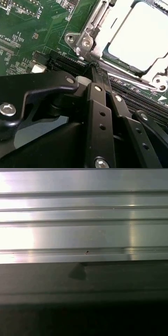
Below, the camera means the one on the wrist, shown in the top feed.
Q1. Can you tell if the cpu at (146, 34) is closer to the camera than the spot at (20, 120)? True or false?
A1. False

Q2. Which has the larger depth value, the spot at (83, 118) or the spot at (154, 104)?
A2. spot at (154, 104)

Q3. Compute the depth of the spot at (21, 66) in camera coordinates. I need it in m. Just the number.
A3. 0.163

Q4. Distance of the spot at (140, 41) from camera < 0.1 m? True or false?
A4. False

Q5. Please report the distance between the lens and the spot at (82, 64). I need it in m. Just the number.
A5. 0.160

Q6. Looking at this photo, what's the depth of the spot at (141, 10)? I need it in m. Just the number.
A6. 0.130

Q7. What is the Euclidean distance between the spot at (82, 64) and the cpu at (146, 34)? I need it in m. Just the number.
A7. 0.056

